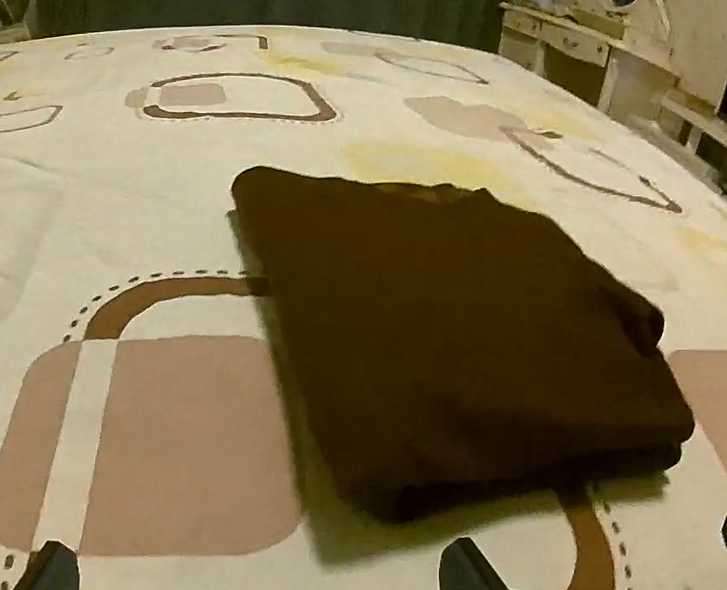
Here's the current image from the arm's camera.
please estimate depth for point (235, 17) roughly 101.5 inches
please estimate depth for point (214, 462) roughly 7.0 inches
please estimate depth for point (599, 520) roughly 7.5 inches
